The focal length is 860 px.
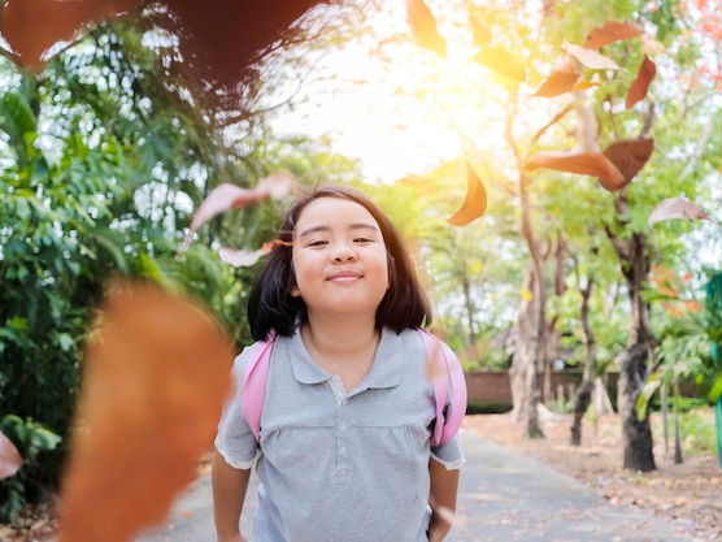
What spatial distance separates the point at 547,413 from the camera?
11.9m

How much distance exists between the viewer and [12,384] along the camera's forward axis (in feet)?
11.0

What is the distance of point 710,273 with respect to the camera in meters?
5.01

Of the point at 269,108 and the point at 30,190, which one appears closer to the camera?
the point at 269,108

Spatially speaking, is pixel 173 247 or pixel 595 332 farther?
pixel 595 332

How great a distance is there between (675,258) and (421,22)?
7.10 meters

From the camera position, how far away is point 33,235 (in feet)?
9.45

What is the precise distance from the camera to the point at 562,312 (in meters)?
10.5

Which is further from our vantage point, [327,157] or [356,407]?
[356,407]

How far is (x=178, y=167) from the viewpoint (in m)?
0.25

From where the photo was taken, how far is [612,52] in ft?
14.3

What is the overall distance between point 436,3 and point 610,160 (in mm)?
81

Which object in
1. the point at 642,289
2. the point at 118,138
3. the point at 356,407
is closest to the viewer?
the point at 118,138

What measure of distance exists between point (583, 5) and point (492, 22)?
2.32 m

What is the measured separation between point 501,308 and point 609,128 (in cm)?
1248

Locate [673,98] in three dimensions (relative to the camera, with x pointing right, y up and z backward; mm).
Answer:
(2074, 1147, -5765)

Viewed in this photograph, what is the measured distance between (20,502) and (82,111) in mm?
3165

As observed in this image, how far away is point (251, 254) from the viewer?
0.26 metres

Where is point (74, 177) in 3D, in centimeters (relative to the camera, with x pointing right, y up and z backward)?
(-72, 23, -214)

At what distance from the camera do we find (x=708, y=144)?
5706mm

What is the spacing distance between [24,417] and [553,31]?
2.49 metres

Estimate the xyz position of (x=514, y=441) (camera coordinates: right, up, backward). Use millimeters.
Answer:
(1571, -1737, -8829)

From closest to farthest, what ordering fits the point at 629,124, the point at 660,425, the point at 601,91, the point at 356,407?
the point at 356,407 → the point at 601,91 → the point at 629,124 → the point at 660,425
